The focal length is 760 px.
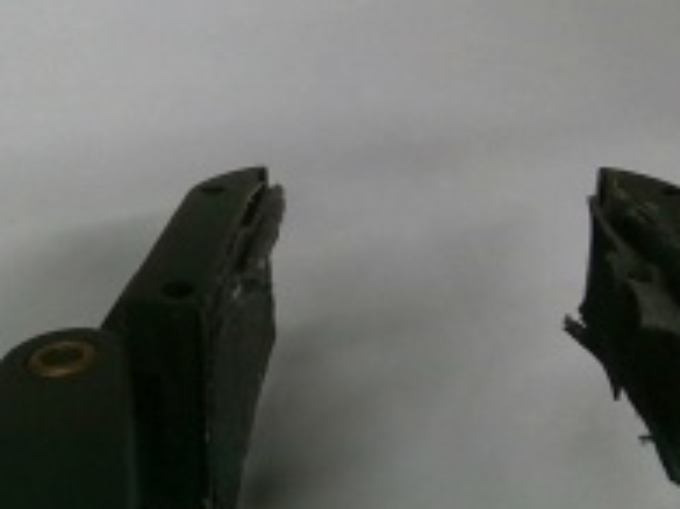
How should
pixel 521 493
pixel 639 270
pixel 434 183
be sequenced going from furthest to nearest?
pixel 434 183 → pixel 521 493 → pixel 639 270

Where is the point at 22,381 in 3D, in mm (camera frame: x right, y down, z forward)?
(-27, 11, 67)

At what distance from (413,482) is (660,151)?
3.83 inches

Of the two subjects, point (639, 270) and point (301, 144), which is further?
point (301, 144)

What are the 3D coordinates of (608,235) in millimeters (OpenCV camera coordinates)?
(34, -3, 95)

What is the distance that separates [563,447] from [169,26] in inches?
4.28

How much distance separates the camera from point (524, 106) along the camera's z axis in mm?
164

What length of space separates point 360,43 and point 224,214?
8.5 centimetres

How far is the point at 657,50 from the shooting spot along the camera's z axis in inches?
7.24

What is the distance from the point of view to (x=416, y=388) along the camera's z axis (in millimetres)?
131

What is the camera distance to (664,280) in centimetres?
8.4

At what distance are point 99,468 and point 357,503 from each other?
7.0cm

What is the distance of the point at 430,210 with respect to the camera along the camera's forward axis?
0.147m

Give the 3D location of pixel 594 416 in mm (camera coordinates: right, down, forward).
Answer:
(46, 29, 137)

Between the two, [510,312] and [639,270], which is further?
[510,312]

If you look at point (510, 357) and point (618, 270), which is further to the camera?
point (510, 357)

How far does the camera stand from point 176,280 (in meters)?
0.076

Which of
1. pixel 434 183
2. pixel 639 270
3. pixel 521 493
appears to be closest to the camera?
pixel 639 270

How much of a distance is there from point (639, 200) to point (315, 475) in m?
0.064

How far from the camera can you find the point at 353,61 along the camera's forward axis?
15.7 centimetres

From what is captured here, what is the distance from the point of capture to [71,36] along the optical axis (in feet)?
0.467

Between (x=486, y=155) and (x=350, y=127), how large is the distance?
0.097 ft

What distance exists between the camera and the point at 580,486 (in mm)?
131
